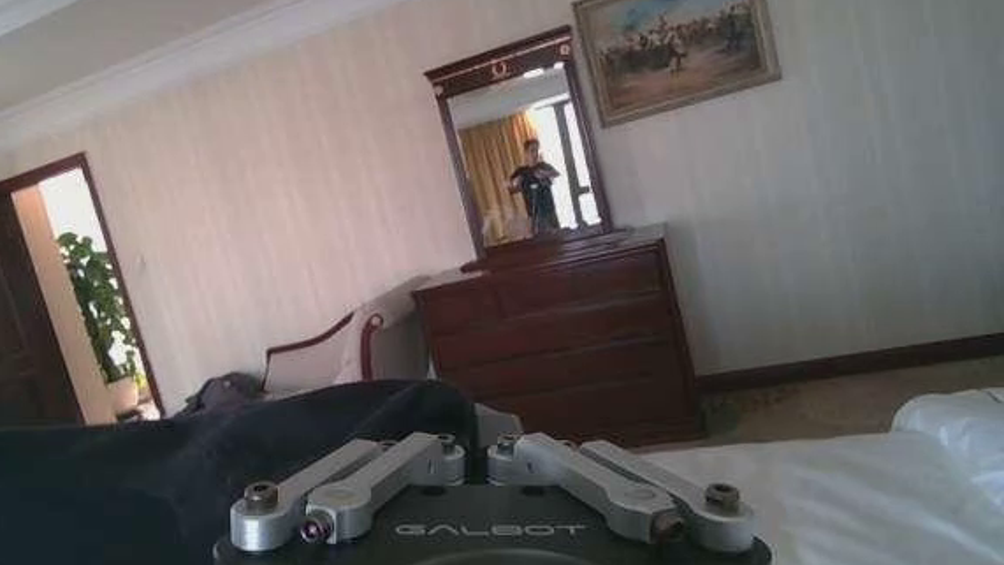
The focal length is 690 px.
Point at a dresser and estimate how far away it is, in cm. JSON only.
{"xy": [565, 335], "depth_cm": 305.9}
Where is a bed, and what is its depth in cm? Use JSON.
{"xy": [881, 528], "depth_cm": 109.5}
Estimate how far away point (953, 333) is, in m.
3.00
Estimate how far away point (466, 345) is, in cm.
321.0
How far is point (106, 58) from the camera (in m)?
3.86
